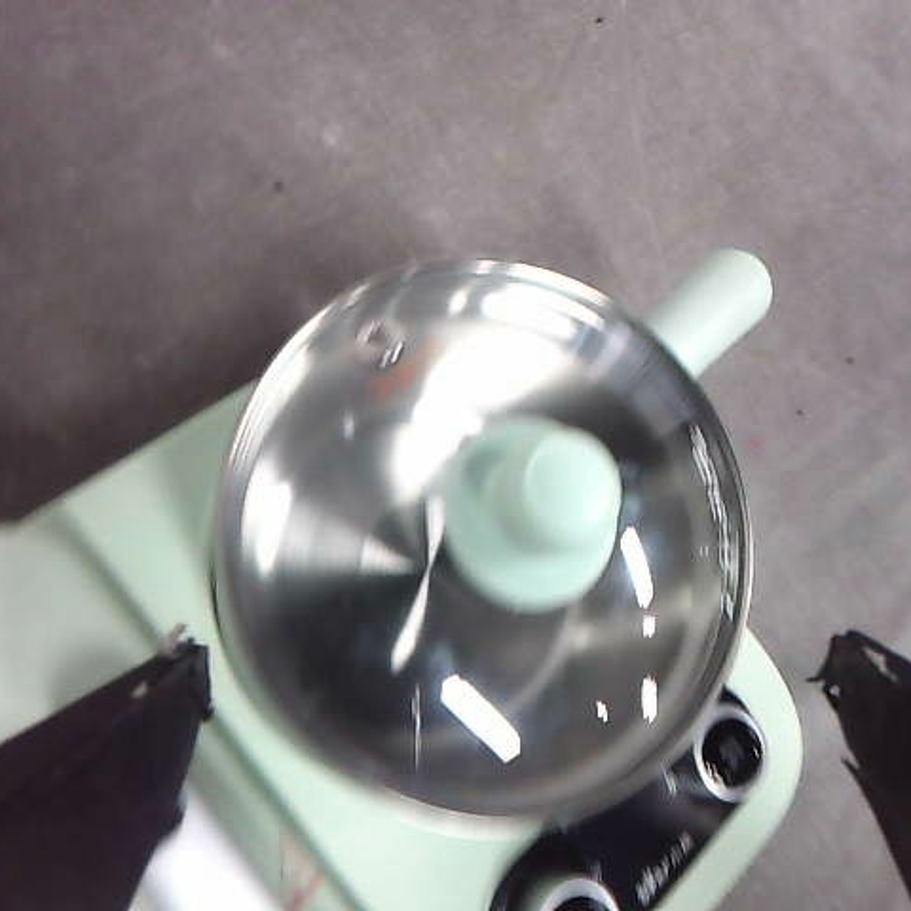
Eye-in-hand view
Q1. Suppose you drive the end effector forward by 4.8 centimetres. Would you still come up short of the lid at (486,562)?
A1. Yes.

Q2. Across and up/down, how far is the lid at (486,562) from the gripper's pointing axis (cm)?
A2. Left: 1.0 centimetres; down: 3.1 centimetres.

